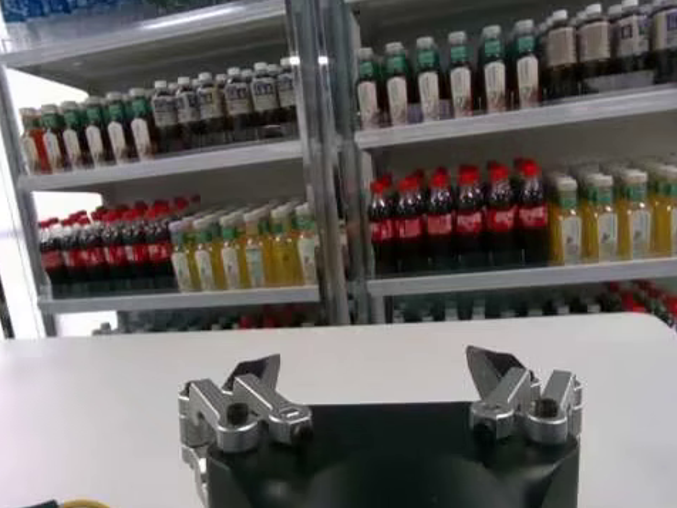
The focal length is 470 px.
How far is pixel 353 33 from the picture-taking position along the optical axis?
1131 mm

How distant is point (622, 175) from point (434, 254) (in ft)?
1.475

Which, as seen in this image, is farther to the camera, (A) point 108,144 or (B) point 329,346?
(A) point 108,144

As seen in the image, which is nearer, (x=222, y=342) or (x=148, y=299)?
(x=222, y=342)

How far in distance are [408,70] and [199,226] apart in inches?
26.11

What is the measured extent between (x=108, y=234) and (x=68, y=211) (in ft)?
3.236

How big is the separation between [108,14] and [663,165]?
1.465 metres

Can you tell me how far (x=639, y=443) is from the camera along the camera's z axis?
318mm

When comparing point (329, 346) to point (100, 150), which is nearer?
point (329, 346)

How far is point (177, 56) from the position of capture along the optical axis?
142.4 centimetres

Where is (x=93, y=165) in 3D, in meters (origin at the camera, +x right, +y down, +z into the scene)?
(-0.688, -0.247, 1.363)

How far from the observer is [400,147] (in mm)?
1382

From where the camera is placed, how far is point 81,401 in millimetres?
515

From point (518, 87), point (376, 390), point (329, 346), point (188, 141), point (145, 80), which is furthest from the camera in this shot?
point (145, 80)

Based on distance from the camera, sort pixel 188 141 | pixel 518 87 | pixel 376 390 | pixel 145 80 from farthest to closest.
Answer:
pixel 145 80 > pixel 188 141 > pixel 518 87 > pixel 376 390

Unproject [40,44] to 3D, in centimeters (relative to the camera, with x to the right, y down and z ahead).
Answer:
(-83.8, -58.8, 137.6)

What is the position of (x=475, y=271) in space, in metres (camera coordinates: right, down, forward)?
(0.325, 0.041, 1.098)

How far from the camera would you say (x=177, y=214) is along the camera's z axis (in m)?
1.395

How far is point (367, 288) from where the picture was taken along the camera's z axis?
3.771ft

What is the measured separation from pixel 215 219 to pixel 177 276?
0.185 meters

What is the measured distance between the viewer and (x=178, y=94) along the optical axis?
125.0 centimetres

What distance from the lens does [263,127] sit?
123.2 cm

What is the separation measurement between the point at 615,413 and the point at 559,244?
76.2 centimetres
